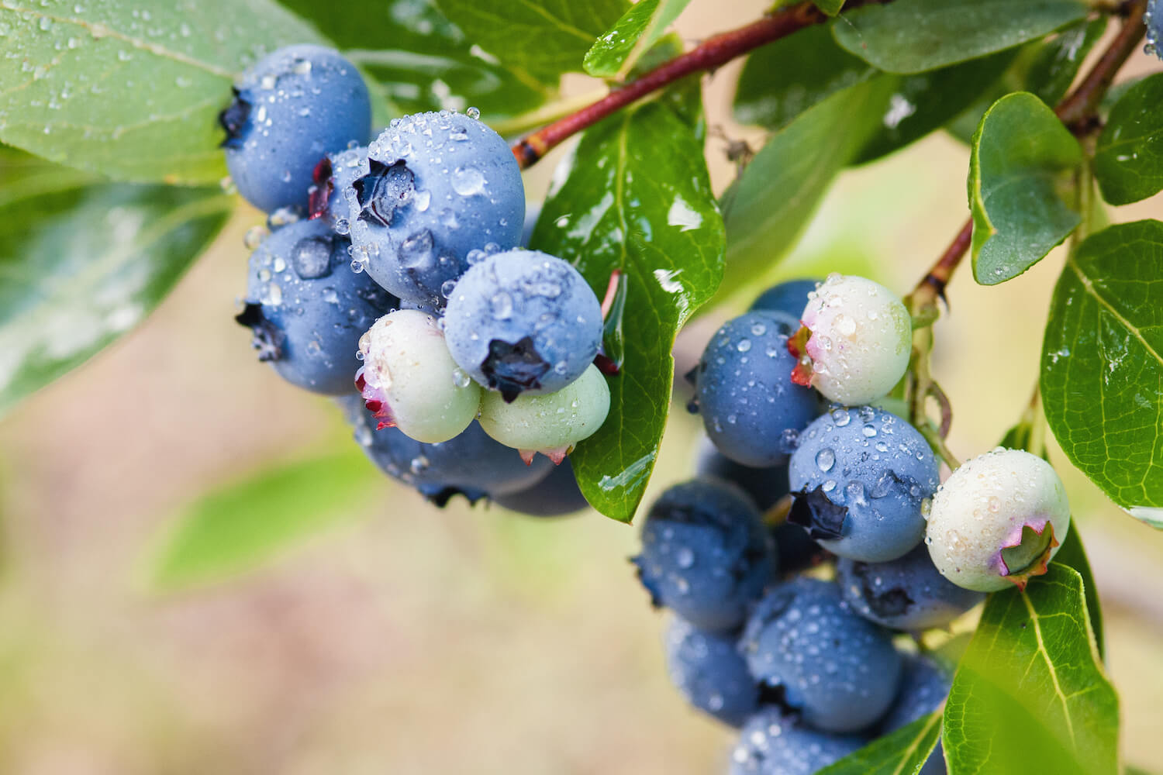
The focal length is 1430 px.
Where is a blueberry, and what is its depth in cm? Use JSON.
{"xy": [444, 460], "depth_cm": 13.5}
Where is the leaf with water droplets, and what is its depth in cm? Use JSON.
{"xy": [657, 263], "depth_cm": 12.6}
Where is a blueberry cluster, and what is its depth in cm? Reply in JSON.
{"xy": [412, 286], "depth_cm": 11.3}
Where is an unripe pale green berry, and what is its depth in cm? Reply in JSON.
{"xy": [997, 521], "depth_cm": 11.4}
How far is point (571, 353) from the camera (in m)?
0.109
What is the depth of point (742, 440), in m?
0.131
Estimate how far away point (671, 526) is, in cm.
15.7
